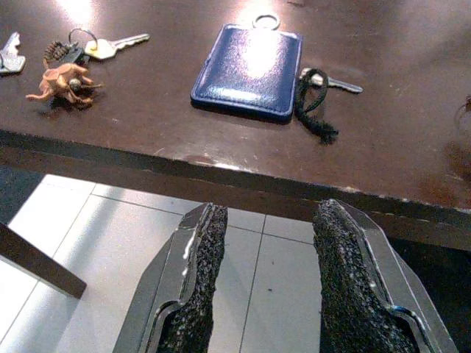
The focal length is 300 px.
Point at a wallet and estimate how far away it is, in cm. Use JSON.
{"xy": [247, 75], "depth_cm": 22.0}
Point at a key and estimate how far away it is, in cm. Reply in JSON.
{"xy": [107, 48], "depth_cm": 23.7}
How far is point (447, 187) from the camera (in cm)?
18.5
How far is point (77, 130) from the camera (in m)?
0.192
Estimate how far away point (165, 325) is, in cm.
6.4
